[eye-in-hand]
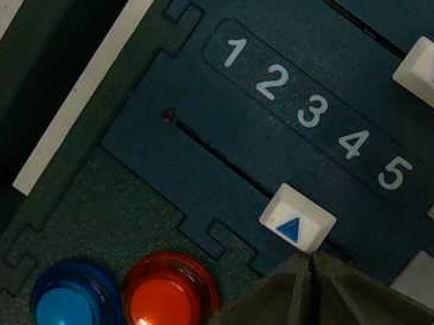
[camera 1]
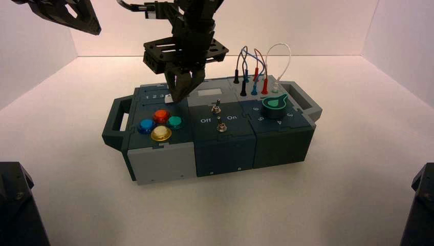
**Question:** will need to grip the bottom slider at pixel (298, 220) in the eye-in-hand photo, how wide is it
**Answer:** Approximately 0.014 m

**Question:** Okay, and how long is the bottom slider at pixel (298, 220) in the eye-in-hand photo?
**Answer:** Approximately 0.019 m

